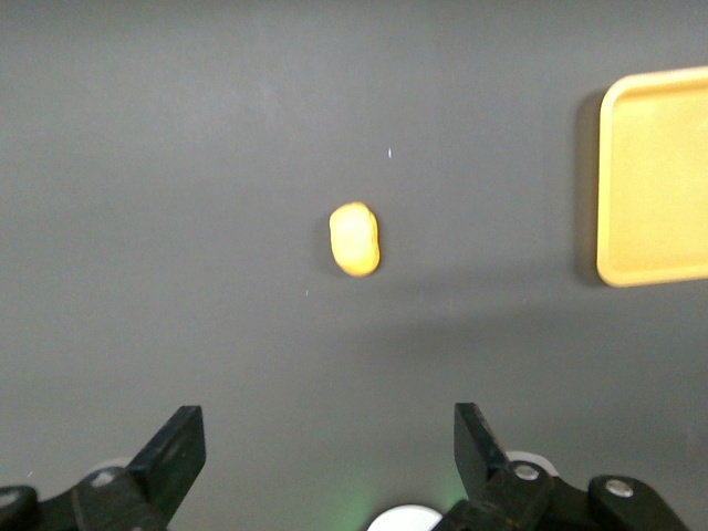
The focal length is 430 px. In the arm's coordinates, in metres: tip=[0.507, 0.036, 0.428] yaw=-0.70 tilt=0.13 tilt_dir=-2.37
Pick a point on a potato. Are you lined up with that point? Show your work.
Potato: pixel (355, 239)
Going straight down, the gripper lands at: (353, 251)
Offset right in the image ~ 0.003 m
Offset up in the image ~ 0.015 m
Image right, in the arm's axes = (cos(yaw), sin(yaw)) = (cos(-0.70), sin(-0.70)) = (0.765, -0.644)
Image up, in the arm's axes = (-sin(yaw), cos(yaw)) = (0.644, 0.765)
Move = offset right * image right + offset up * image up = 0.003 * (0.765, -0.644) + 0.015 * (0.644, 0.765) = (0.012, 0.010) m
Target = tip + move = (0.507, 0.036) + (0.012, 0.010) = (0.519, 0.046) m
Length of the move = sqrt(0.012**2 + 0.010**2) = 0.016 m
Lined up (within 0.02 m)? 0.016 < 0.02, so yes
